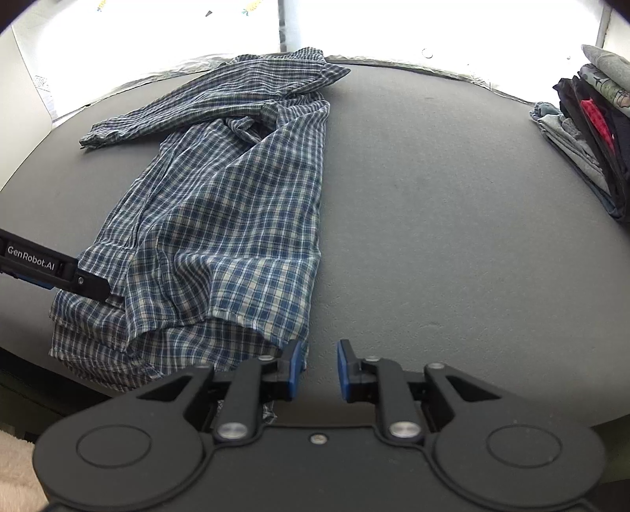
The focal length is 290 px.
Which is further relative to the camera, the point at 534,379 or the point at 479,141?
the point at 479,141

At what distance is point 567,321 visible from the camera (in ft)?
0.695

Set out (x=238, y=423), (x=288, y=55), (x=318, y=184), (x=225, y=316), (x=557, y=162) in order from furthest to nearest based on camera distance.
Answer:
1. (x=288, y=55)
2. (x=557, y=162)
3. (x=318, y=184)
4. (x=225, y=316)
5. (x=238, y=423)

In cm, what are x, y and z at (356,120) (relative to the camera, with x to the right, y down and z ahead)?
(5.2, -22.1, 38.2)

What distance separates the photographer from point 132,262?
0.205 m

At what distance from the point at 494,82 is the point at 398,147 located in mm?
481

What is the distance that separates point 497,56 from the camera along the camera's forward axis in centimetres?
45.7

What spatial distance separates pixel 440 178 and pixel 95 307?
390mm

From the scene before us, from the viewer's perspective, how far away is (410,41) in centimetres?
49.5

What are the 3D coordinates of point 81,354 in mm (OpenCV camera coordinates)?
(-216, 75, 190)

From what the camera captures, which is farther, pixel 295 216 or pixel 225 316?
pixel 295 216

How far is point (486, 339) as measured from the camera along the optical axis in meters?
0.207

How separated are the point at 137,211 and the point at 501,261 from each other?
0.385 meters

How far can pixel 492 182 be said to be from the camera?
12.42 inches

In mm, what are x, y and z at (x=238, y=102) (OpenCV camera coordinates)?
(-111, -229, 338)

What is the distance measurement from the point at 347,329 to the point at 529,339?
0.545 feet

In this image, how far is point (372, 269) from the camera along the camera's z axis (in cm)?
24.4

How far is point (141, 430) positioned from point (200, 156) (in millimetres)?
314

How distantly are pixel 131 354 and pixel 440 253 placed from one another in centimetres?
27.7

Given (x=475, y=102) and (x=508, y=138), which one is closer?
(x=508, y=138)

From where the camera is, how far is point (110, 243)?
0.795ft

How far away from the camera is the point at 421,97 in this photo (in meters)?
0.447

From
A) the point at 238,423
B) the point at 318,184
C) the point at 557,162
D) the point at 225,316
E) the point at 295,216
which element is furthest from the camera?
the point at 557,162
